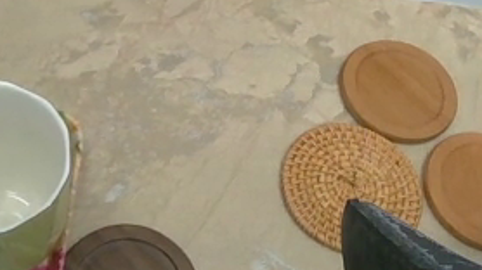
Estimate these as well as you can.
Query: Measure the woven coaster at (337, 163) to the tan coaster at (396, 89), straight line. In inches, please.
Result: ~3.4 inches
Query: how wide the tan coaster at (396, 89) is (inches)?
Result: ~3.5 inches
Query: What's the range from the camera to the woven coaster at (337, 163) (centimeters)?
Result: ~47.3 centimeters
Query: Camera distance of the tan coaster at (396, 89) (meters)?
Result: ~0.513 meters
